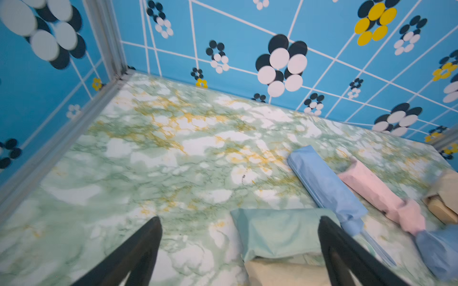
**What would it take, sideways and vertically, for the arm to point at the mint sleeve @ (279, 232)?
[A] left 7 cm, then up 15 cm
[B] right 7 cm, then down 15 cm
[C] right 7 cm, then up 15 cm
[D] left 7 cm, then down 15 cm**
[B] right 7 cm, then down 15 cm

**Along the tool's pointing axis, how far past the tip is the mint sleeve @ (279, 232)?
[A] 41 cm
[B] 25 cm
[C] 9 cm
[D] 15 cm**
[C] 9 cm

